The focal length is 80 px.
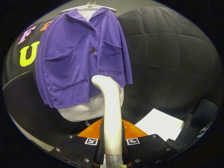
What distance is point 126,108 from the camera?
0.939m

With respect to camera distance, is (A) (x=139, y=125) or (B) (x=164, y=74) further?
(B) (x=164, y=74)

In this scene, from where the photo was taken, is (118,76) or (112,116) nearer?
(112,116)

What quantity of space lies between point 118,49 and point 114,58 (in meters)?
0.044

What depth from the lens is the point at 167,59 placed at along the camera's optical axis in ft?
1.436

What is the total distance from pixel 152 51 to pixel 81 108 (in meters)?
0.666

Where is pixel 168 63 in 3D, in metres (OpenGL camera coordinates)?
(0.425, 0.180, -0.449)

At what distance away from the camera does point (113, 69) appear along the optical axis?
11.54 inches

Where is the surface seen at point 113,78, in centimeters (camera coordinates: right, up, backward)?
(0.6, 2.6, -30.0)

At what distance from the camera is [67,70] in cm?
22.6

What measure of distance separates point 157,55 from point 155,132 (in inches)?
26.13

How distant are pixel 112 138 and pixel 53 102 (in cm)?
24.2

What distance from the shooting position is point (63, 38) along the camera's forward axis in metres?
0.181

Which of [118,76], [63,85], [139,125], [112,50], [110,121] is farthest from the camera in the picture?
[139,125]

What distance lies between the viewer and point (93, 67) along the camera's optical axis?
9.80 inches

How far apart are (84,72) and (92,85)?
0.056 m

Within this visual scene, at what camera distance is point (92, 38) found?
0.736 ft

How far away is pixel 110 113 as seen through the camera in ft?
0.370

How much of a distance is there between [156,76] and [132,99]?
0.405 m

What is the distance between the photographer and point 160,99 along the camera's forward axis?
570 millimetres

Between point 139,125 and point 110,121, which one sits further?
point 139,125

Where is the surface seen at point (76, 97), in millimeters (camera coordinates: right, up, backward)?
(-119, -51, -234)

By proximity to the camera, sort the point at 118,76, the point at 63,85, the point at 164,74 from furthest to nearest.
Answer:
the point at 164,74 → the point at 118,76 → the point at 63,85
